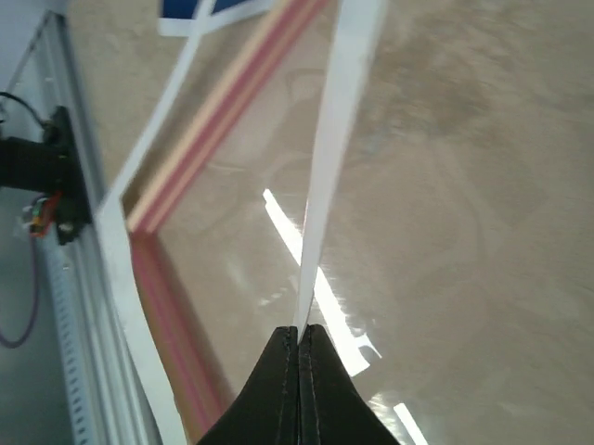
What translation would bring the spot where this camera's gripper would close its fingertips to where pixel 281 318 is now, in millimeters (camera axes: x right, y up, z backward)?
(-11, -34, -155)

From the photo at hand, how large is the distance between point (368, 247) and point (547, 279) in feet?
0.298

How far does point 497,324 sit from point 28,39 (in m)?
0.806

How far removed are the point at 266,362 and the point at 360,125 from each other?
187mm

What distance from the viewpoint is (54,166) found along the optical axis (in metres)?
0.451

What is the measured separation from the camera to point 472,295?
0.182m

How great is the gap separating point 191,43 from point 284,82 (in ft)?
0.454

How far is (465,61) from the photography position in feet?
0.645

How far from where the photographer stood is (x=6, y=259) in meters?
0.567

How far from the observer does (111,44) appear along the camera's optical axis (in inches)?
17.68

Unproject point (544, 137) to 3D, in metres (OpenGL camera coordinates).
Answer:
(0.118, 0.040, -0.172)

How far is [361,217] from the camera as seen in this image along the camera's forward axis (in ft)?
0.733

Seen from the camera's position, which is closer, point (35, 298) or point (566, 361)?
point (566, 361)

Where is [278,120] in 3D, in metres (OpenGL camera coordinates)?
(-0.014, 0.075, -0.271)

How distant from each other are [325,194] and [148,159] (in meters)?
0.215

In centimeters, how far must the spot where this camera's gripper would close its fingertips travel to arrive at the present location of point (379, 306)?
12.5

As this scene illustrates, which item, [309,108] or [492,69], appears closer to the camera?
[492,69]

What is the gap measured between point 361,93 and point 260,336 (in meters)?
0.180

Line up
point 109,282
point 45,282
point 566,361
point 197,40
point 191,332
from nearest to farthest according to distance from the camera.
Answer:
point 566,361 < point 191,332 < point 197,40 < point 109,282 < point 45,282

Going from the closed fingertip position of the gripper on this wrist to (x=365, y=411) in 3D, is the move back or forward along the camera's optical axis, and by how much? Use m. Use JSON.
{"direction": "back", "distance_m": 0.039}

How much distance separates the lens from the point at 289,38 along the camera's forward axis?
0.271 m

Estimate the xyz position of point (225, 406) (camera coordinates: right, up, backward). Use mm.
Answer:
(-54, -139, -270)

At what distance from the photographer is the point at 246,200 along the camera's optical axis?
0.924 ft

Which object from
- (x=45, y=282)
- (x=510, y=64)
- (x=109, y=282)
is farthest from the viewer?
(x=45, y=282)

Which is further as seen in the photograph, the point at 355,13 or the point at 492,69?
the point at 355,13

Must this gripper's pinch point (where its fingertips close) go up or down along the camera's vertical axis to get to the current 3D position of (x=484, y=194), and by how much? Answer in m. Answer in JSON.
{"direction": "up", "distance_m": 0.047}

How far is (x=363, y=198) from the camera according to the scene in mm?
224
